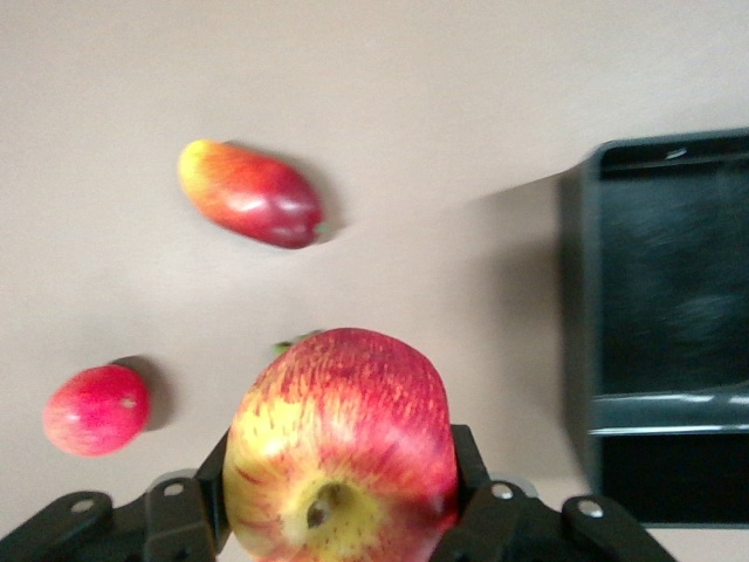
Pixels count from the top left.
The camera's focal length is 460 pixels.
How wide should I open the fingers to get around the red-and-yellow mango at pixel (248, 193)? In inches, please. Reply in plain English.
The width of the red-and-yellow mango at pixel (248, 193) is 2.4 in.
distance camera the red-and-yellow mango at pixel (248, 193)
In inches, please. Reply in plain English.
The red-and-yellow mango at pixel (248, 193) has a depth from the camera of 12.8 in.
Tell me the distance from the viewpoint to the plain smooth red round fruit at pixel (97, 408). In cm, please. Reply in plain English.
The distance from the camera to the plain smooth red round fruit at pixel (97, 408) is 37.1 cm.
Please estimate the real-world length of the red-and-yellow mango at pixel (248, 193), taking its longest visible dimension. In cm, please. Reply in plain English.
From one end to the other, the red-and-yellow mango at pixel (248, 193) is roughly 12.0 cm.
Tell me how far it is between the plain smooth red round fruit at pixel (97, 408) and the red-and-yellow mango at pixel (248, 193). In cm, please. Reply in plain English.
The Euclidean distance from the plain smooth red round fruit at pixel (97, 408) to the red-and-yellow mango at pixel (248, 193) measures 22.2 cm.
